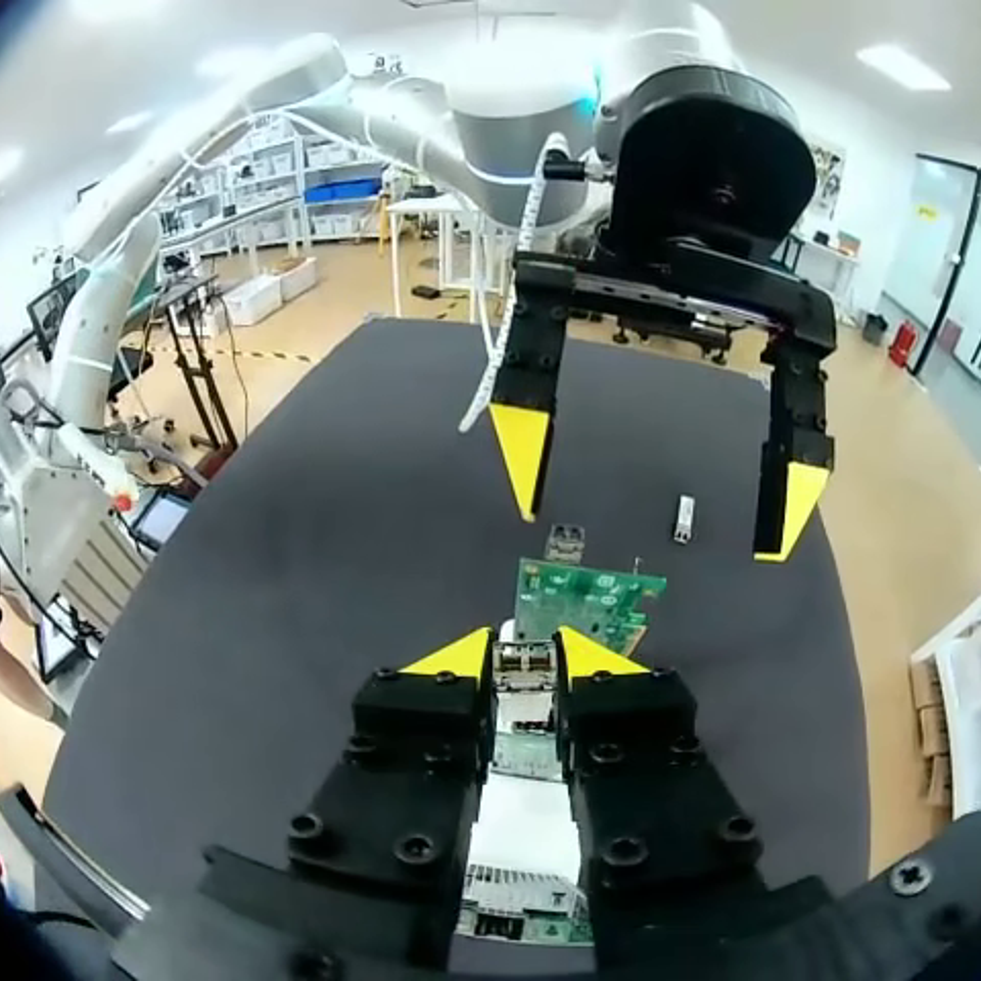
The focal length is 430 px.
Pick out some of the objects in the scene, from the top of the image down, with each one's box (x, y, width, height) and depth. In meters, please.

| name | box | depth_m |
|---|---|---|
| white storage box | [278, 255, 41, 47] | 2.718 |
| white storage box | [225, 274, 57, 53] | 2.289 |
| green circuit board | [515, 560, 151, 96] | 0.199 |

